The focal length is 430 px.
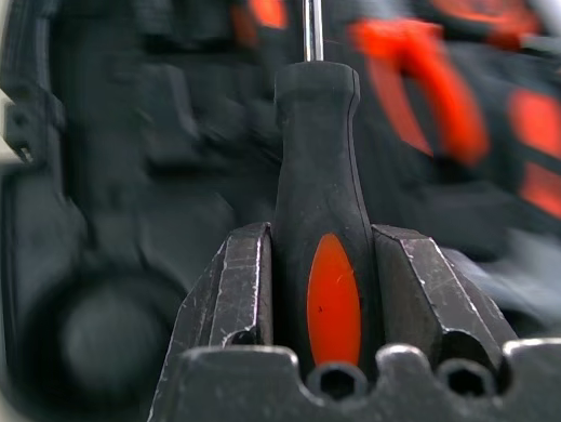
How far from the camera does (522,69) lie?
205 mm

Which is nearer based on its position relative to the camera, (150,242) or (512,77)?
(150,242)

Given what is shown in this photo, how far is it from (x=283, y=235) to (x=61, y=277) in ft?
0.274

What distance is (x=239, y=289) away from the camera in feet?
0.218

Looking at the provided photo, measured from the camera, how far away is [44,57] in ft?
0.579

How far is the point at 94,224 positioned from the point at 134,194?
0.017 metres

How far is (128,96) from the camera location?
0.577 feet

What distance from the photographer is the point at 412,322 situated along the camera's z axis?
0.216 feet

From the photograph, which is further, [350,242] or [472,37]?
[472,37]

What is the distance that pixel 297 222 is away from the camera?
89 mm

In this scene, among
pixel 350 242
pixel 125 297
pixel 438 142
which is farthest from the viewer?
pixel 438 142

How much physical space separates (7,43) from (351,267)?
0.571 feet

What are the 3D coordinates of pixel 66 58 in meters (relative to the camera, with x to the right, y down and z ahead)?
(-0.089, -0.063, 0.180)

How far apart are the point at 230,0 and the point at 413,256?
179 millimetres

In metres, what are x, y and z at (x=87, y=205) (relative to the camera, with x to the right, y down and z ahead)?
(-0.068, -0.002, 0.150)

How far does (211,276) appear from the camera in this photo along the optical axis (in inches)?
2.83

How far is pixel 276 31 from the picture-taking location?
0.196 meters

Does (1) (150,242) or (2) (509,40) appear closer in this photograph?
(1) (150,242)

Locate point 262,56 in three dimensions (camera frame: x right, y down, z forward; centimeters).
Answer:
(-0.8, -6.9, 19.3)

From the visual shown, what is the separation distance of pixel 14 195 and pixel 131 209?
0.124 feet

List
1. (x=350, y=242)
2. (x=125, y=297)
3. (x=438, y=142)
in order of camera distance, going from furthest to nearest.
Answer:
(x=438, y=142) > (x=125, y=297) > (x=350, y=242)

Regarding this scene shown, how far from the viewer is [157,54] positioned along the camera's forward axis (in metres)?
0.190

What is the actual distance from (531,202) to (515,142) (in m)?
0.029
